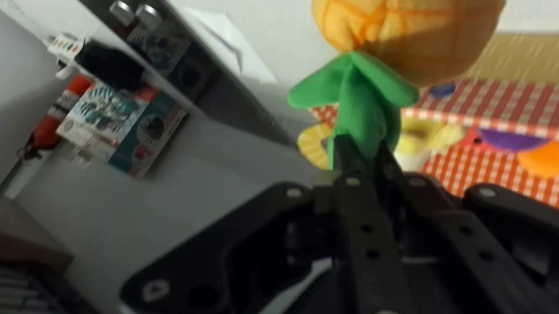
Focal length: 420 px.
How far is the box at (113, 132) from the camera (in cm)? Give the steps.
Physical size ≈ 22.8 cm
Edges: (97, 158), (144, 88)
Size in pixels = √((144 - 97)² + (158 - 88)²) = 84 px
Depth = focal length × physical size / size in pixels = 420 × 22.8 / 84 = 114.0 cm
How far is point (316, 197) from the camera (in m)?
0.127
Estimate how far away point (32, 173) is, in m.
1.519
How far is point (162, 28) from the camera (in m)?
0.723
